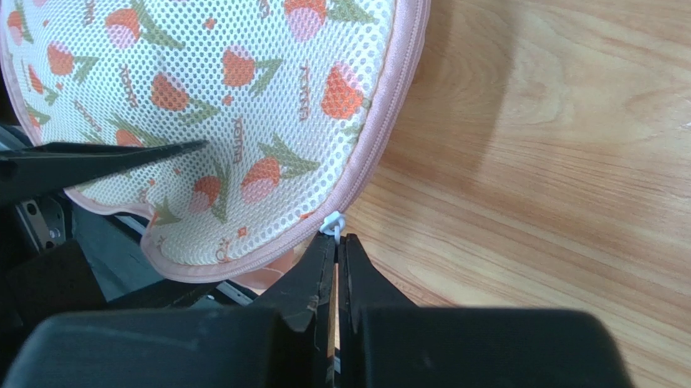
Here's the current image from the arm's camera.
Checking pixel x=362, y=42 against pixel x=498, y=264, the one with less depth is pixel x=362, y=42.
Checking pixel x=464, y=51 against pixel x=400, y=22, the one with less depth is pixel x=400, y=22.
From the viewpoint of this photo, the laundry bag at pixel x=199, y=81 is 7 in away.
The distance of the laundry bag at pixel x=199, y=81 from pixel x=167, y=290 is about 4 in.
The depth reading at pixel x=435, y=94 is 7 in.
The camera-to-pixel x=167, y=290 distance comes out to 7 in.
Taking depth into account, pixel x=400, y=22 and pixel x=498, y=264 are 4 in apart.
